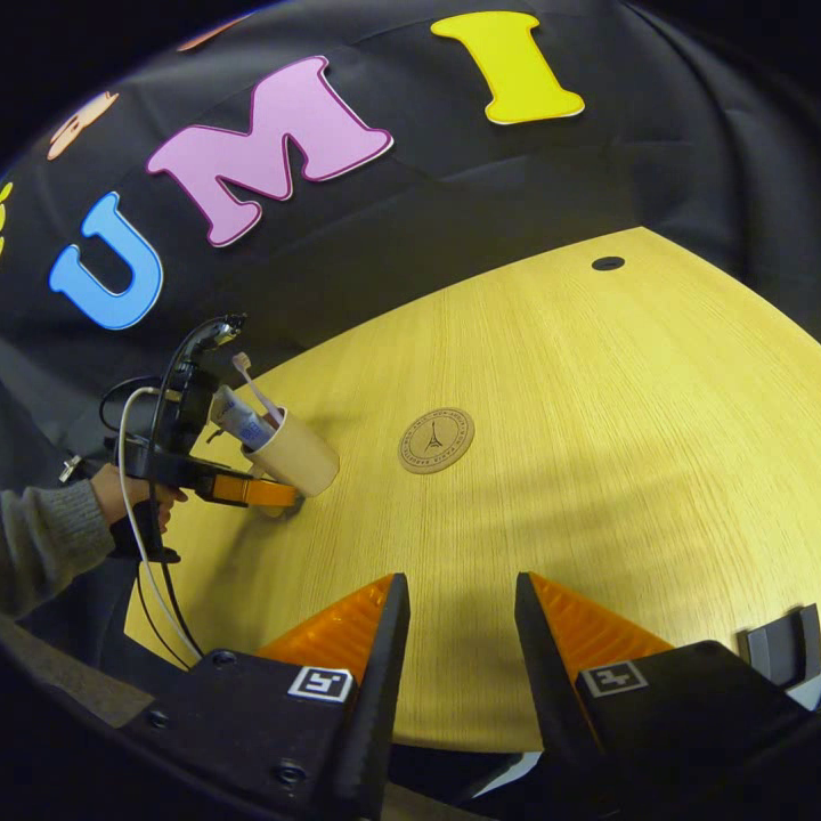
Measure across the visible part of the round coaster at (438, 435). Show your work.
True size ≈ 9.3 cm
Edge pixels: (402, 463), (470, 417)
Size in the image = √((470 - 402)² + (463 - 417)²) = 82 px
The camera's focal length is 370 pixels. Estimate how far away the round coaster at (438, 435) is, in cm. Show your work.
Depth = focal length × true size / size in the image = 370 × 9.3 / 82 = 42.0 cm
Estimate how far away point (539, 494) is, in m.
0.294
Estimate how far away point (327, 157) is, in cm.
40.5
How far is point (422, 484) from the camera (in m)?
0.362
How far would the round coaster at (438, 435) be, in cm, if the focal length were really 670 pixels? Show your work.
Depth = focal length × true size / size in the image = 670 × 9.3 / 82 = 76.0 cm
